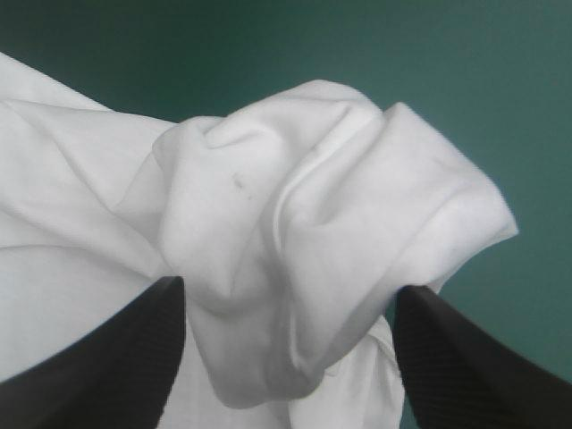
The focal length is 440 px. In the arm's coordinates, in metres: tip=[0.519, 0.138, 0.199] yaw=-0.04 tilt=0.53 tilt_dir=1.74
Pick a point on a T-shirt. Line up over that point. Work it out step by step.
T-shirt: at (312, 206)
Going straight down, the gripper lands at: (289, 309)
Gap right in the picture ≈ 0.006 m
Gap up in the picture ≈ 0.028 m
Picture right, in the arm's axes = (cos(yaw), sin(yaw)) = (cos(-0.04), sin(-0.04)) = (0.999, -0.040)
Picture up, in the arm's axes = (-sin(yaw), cos(yaw)) = (0.040, 0.999)
Move = gap right · picture right + gap up · picture up = 0.006 · (0.999, -0.040) + 0.028 · (0.040, 0.999) = (0.007, 0.028) m
Target = tip + move = (0.519, 0.138) + (0.007, 0.028) = (0.526, 0.166) m
Distance to move = √(0.007² + 0.028²) = 0.029 m
Lined up to begin with (within 0.02 m)? 0.029 ≥ 0.02, so no
